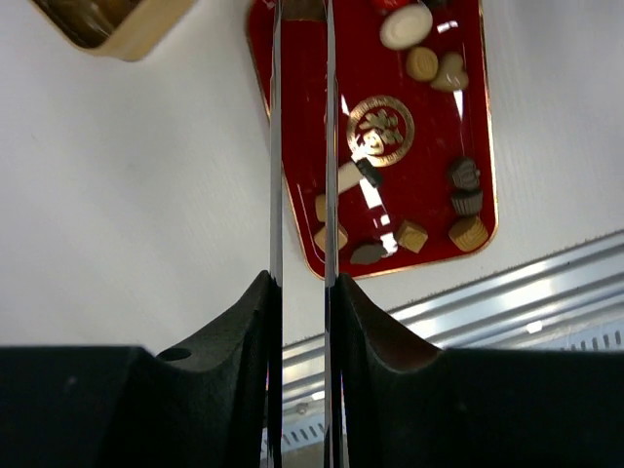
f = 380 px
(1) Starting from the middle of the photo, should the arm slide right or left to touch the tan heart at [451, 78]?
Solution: Right.
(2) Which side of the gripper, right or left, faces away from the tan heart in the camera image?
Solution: Left.
